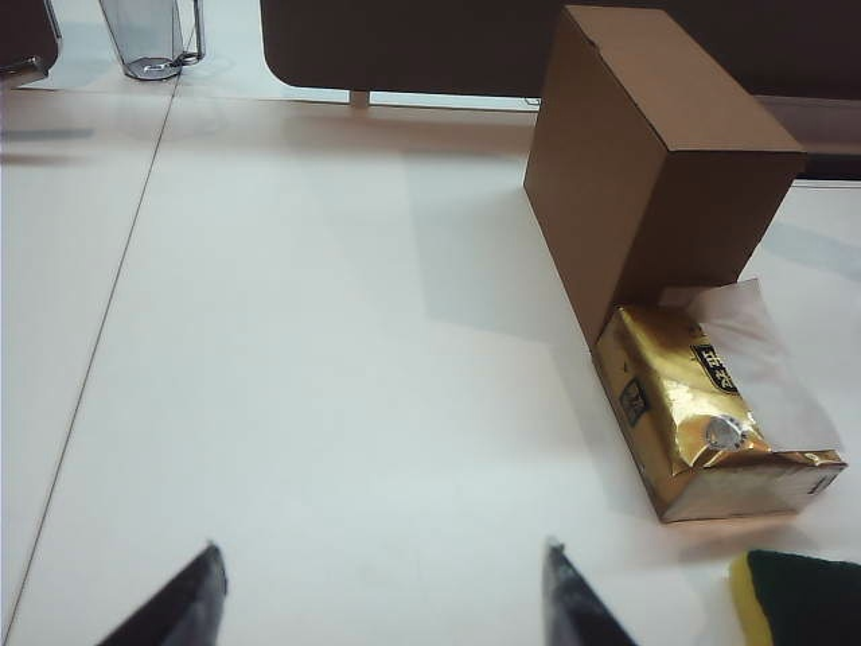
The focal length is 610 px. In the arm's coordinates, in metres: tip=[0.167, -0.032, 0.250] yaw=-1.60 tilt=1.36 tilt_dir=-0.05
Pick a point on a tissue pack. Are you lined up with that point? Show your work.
Tissue pack: at (700, 419)
Spot straight below the gripper: below the picture
Error right in the picture ≈ 0.174 m
Error up in the picture ≈ 0.191 m
Picture right, in the arm's axes = (cos(yaw), sin(yaw)) = (cos(-1.60), sin(-1.60)) = (-0.029, -1.000)
Picture up, in the arm's axes = (-sin(yaw), cos(yaw)) = (1.000, -0.029)
Move = error right · picture right + error up · picture up = 0.174 · (-0.029, -1.000) + 0.191 · (1.000, -0.029) = (0.186, -0.180) m
Target = tip + move = (0.167, -0.032) + (0.186, -0.180) = (0.353, -0.212) m
Distance to move = √(0.186² + (-0.180)²) = 0.259 m
Lined up (within 0.02 m)? 0.259 ≥ 0.02, so no
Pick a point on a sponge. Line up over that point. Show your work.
Sponge: at (807, 598)
Spot straight below the gripper: below the picture
Error right in the picture ≈ 0.219 m
Error up in the picture ≈ 0.104 m
Picture right, in the arm's axes = (cos(yaw), sin(yaw)) = (cos(-1.60), sin(-1.60)) = (-0.029, -1.000)
Picture up, in the arm's axes = (-sin(yaw), cos(yaw)) = (1.000, -0.029)
Move = error right · picture right + error up · picture up = 0.219 · (-0.029, -1.000) + 0.104 · (1.000, -0.029) = (0.098, -0.222) m
Target = tip + move = (0.167, -0.032) + (0.098, -0.222) = (0.265, -0.254) m
Distance to move = √(0.098² + (-0.222)²) = 0.243 m
Lined up to begin with (within 0.02 m)? 0.243 ≥ 0.02, so no
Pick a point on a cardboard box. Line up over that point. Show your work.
Cardboard box: at (646, 150)
Spot straight below the gripper: below the picture
Error right in the picture ≈ 0.139 m
Error up in the picture ≈ 0.311 m
Picture right, in the arm's axes = (cos(yaw), sin(yaw)) = (cos(-1.60), sin(-1.60)) = (-0.029, -1.000)
Picture up, in the arm's axes = (-sin(yaw), cos(yaw)) = (1.000, -0.029)
Move = error right · picture right + error up · picture up = 0.139 · (-0.029, -1.000) + 0.311 · (1.000, -0.029) = (0.307, -0.148) m
Target = tip + move = (0.167, -0.032) + (0.307, -0.148) = (0.474, -0.180) m
Distance to move = √(0.307² + (-0.148)²) = 0.341 m
Lined up to begin with (within 0.02 m)? 0.341 ≥ 0.02, so no
